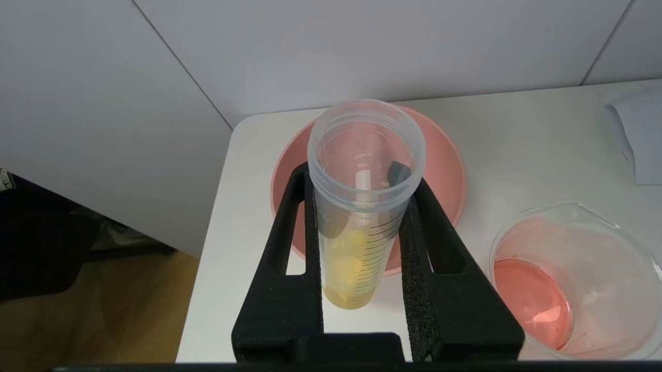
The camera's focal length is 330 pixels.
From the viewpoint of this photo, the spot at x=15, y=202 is 73.0 cm away.
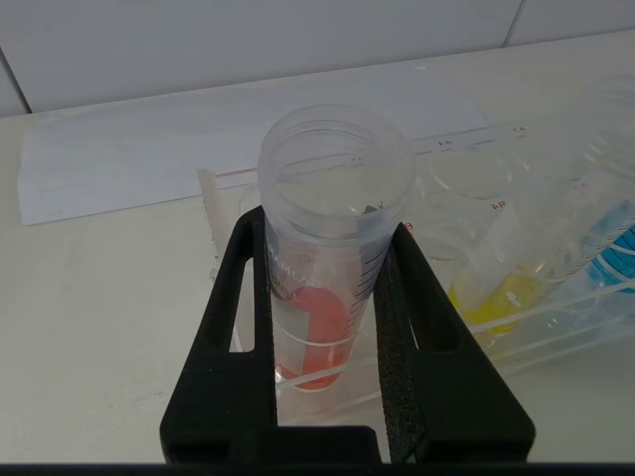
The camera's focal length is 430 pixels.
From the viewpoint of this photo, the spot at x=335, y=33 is 33.3 cm away.
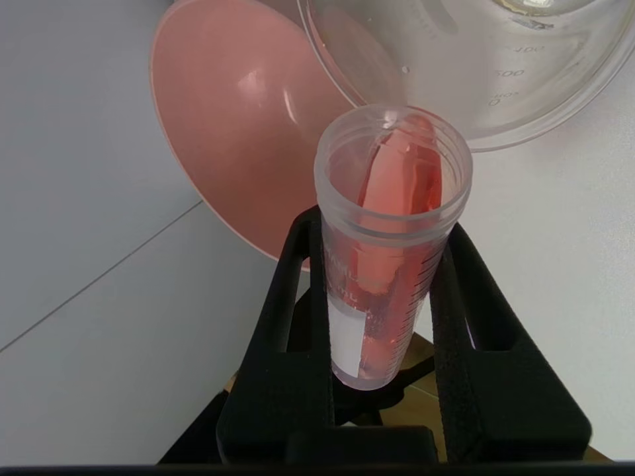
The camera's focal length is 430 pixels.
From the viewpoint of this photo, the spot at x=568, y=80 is 18.2 cm away.
